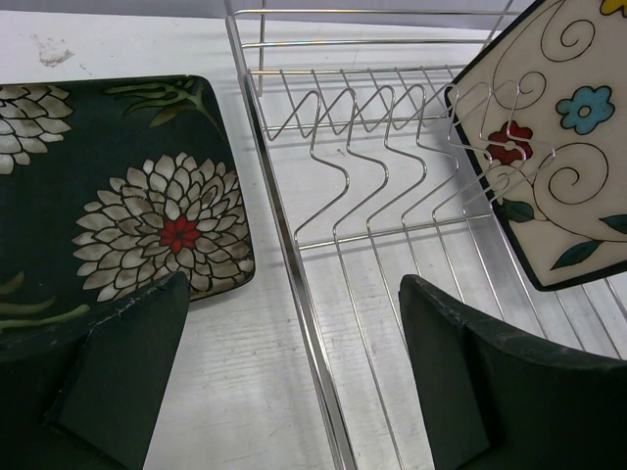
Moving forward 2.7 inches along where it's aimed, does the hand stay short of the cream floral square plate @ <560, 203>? Yep.
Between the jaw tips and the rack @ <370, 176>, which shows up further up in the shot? The rack @ <370, 176>.
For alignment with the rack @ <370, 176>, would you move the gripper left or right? Right.
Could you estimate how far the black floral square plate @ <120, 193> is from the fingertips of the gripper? Approximately 8 inches.
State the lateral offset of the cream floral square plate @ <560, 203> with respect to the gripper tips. Right 8 inches.
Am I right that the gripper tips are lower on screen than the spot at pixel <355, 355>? Nope.
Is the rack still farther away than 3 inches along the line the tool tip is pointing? Yep.
